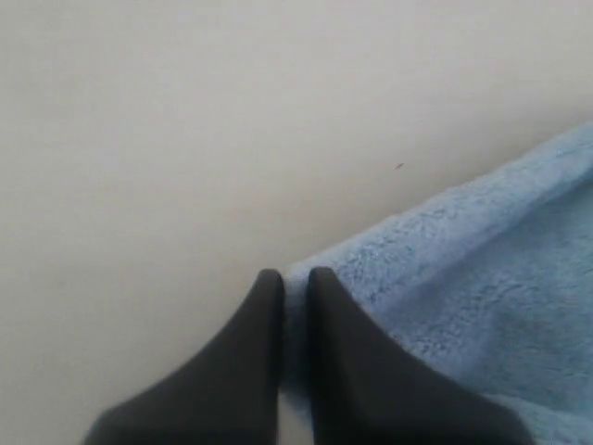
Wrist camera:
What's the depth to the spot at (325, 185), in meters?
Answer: Around 0.173 meters.
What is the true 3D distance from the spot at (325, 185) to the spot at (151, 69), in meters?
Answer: Around 0.077 meters.
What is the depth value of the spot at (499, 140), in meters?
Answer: Around 0.179 meters.
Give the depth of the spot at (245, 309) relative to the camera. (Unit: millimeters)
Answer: Around 92 millimeters.
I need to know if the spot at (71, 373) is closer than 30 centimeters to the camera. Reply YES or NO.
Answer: YES.
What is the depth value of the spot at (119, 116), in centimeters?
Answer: Around 16.7 centimeters.
